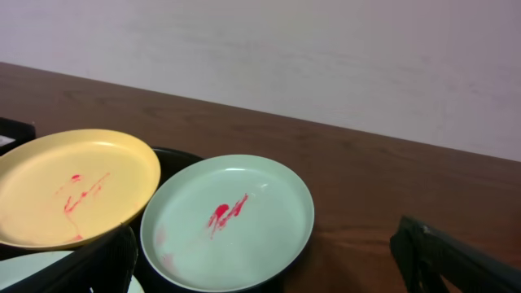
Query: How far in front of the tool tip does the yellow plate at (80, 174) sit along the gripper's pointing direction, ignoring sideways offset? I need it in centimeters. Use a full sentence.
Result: Depth-wise, along the approach, the yellow plate at (80, 174) lies in front of the fingers by 21.0 cm.
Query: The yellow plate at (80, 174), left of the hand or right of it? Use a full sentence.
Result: Aligning the TCP with the yellow plate at (80, 174) requires a shift to the left.
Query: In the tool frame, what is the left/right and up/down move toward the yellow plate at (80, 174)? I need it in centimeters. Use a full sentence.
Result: The alignment correction needed for the yellow plate at (80, 174) in the gripper's frame is 22.4 cm left and 9.8 cm down.
